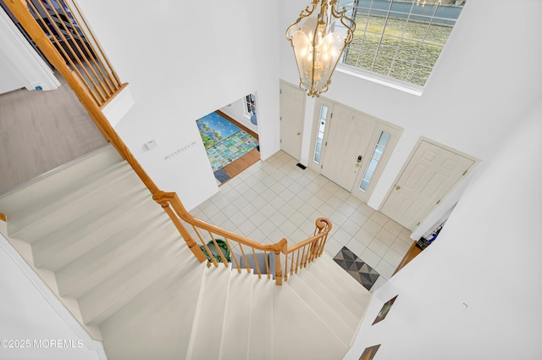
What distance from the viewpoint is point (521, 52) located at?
2.18m

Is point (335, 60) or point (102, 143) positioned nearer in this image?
point (335, 60)

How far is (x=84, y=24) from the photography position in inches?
95.9

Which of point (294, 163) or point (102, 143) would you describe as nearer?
point (102, 143)

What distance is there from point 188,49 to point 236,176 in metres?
3.06

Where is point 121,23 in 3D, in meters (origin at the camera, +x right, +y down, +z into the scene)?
(-1.83, -1.92, 2.67)

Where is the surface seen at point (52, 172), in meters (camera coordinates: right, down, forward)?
(-2.20, -0.08, 2.19)

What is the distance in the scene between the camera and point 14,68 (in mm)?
3139

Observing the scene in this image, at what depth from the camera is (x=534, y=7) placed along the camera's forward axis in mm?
1993

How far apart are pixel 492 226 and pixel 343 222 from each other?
3.54 metres

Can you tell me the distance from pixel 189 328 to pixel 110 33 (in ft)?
11.2

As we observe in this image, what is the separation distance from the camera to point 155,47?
3061 mm

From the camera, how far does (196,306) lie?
2.07 m

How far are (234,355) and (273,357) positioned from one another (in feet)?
1.18

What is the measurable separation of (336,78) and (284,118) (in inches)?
75.5

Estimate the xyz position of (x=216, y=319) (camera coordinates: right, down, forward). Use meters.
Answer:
(-0.52, 1.32, 2.06)

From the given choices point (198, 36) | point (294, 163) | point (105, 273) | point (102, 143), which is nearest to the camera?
point (105, 273)

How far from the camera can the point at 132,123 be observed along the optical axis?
3.26 m

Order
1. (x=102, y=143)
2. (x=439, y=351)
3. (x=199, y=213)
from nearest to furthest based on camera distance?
(x=439, y=351)
(x=102, y=143)
(x=199, y=213)

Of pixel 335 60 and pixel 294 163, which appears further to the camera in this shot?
pixel 294 163

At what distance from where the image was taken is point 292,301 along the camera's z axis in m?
2.46

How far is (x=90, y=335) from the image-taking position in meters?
1.72

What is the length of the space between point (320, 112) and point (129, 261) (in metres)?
4.24
